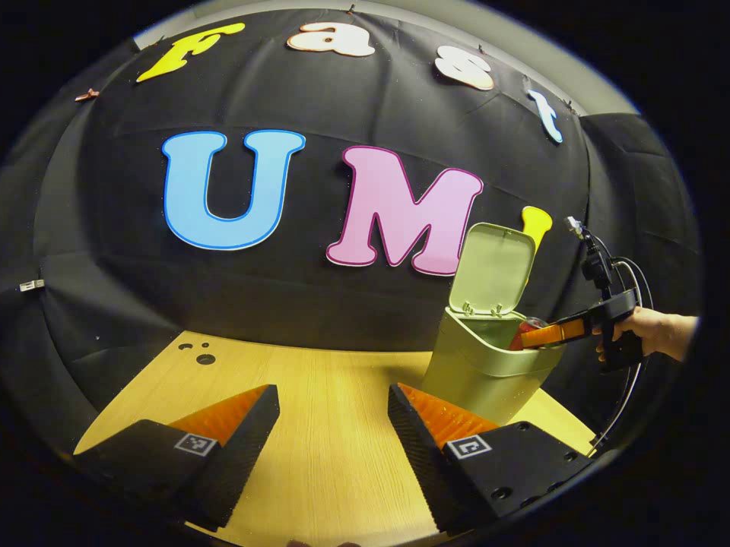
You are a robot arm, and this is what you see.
For this image, is the camera closer to the pale green bin at pixel x=490, y=373 or not, when compared with the spot at x=250, y=314?
(a) No (b) Yes
Answer: b
How far does the wooden table at pixel x=315, y=456 lie from the point of view of this shot?
(a) 16.9 inches (b) 11.5 inches
Answer: b
Find the distance between the spot at x=141, y=292 and the camera.
(a) 3.2 inches (b) 16.8 inches (c) 9.7 inches (d) 5.6 inches
Answer: b
Does the camera see the spot at x=226, y=415 from a shorter distance than the spot at x=128, y=291?
(a) No (b) Yes
Answer: b
Give me the range from the camera to the spot at x=495, y=239.
(a) 9.3 inches (b) 16.9 inches
Answer: b
Tell me the distance between the camera and the spot at x=509, y=193.
(a) 37.1 inches (b) 21.3 inches (c) 64.6 inches
Answer: b
